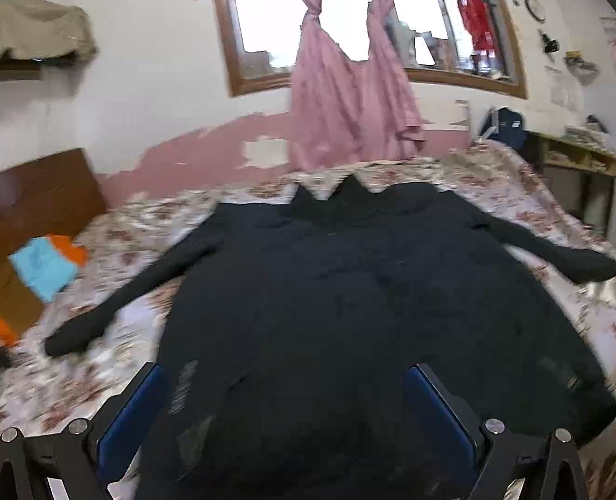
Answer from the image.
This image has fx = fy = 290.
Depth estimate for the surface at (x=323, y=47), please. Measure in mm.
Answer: Along the camera's viewing axis, the surface at (x=323, y=47) is 1130 millimeters out.
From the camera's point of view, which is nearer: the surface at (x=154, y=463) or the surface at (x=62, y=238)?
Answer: Measured from the camera, the closer of the surface at (x=154, y=463) and the surface at (x=62, y=238) is the surface at (x=154, y=463).
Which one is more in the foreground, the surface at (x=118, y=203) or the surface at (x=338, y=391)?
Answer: Between the surface at (x=118, y=203) and the surface at (x=338, y=391), the lens is nearest to the surface at (x=338, y=391).
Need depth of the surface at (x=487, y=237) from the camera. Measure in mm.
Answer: The camera sees the surface at (x=487, y=237) at a depth of 409 millimeters.
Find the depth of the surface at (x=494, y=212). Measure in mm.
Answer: In this image, the depth of the surface at (x=494, y=212) is roughly 717 millimeters.
